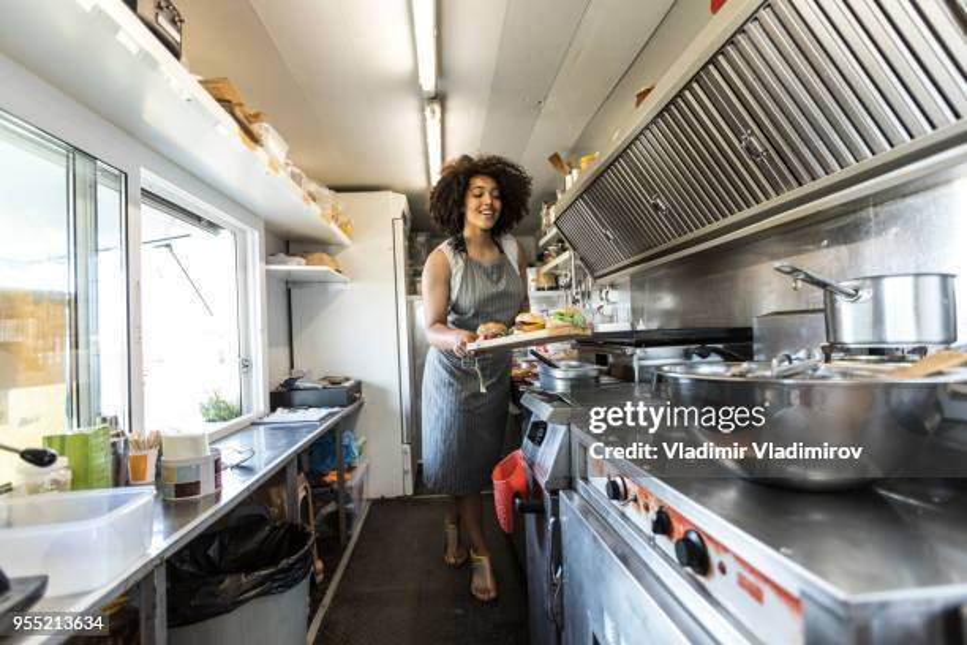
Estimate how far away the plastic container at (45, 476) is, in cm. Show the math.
Opposite edges: (13, 478), (72, 474)
True size ~ 12.4 cm
Apparent size = sqrt((72 - 13)**2 + (478 - 474)**2) = 59 px
Focal length ~ 450 px
Depth = focal length * true size / apparent size = 450 * 12.4 / 59 = 94.6 cm
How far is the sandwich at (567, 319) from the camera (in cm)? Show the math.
Opposite edges: (546, 318), (587, 321)
True size ~ 13.9 cm
Apparent size = sqrt((587 - 546)**2 + (321 - 318)**2) = 41 px
Depth = focal length * true size / apparent size = 450 * 13.9 / 41 = 152.6 cm
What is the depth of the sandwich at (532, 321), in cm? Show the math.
Opposite edges: (514, 322), (545, 322)
True size ~ 11.4 cm
Apparent size = 545 - 514 = 31 px
Depth = focal length * true size / apparent size = 450 * 11.4 / 31 = 165.5 cm
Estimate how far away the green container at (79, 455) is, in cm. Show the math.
Opposite edges: (43, 443), (111, 443)
True size ~ 15.5 cm
Apparent size = 111 - 43 = 68 px
Depth = focal length * true size / apparent size = 450 * 15.5 / 68 = 102.6 cm
